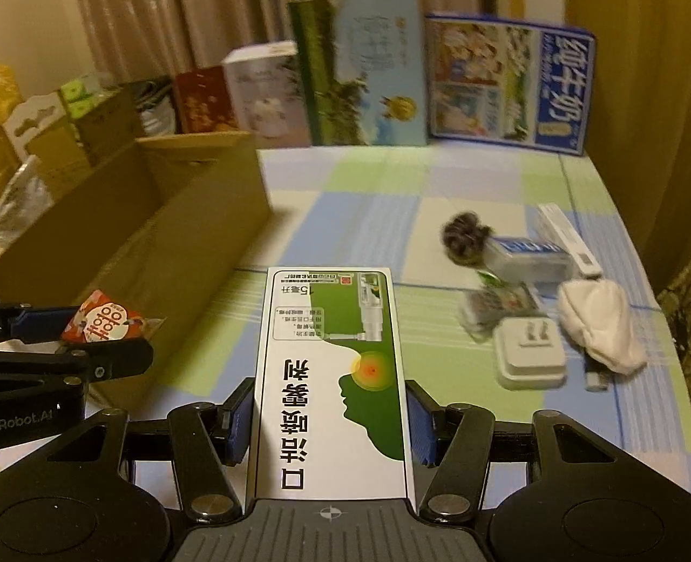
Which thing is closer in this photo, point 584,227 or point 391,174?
point 584,227

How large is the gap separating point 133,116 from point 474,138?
4.216 feet

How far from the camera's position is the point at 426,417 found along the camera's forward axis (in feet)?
0.34

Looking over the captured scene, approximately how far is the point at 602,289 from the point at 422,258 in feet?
0.69

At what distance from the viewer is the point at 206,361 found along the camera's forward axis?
0.38 m

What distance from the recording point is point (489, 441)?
0.08 m

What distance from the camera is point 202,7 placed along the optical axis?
132.8 centimetres

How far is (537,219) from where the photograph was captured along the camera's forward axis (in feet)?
1.53

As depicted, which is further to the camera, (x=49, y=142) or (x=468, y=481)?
(x=49, y=142)

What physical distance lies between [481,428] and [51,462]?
0.298 feet

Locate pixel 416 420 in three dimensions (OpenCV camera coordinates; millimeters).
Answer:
(21, 41, 114)

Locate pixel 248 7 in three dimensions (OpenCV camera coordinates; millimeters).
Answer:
(-376, -1095, 1320)

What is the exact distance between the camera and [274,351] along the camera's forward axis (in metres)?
0.13

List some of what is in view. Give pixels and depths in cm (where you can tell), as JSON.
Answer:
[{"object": "dark hair tie", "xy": [463, 236]}, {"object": "white cloth", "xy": [601, 323], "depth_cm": 31.5}, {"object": "green-and-white medicine carton", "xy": [331, 377], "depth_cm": 12.5}]

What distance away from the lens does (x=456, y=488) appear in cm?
6.2

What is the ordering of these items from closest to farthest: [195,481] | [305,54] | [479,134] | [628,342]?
[195,481], [628,342], [305,54], [479,134]

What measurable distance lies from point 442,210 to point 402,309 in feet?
0.62

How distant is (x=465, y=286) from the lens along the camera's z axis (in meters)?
0.43
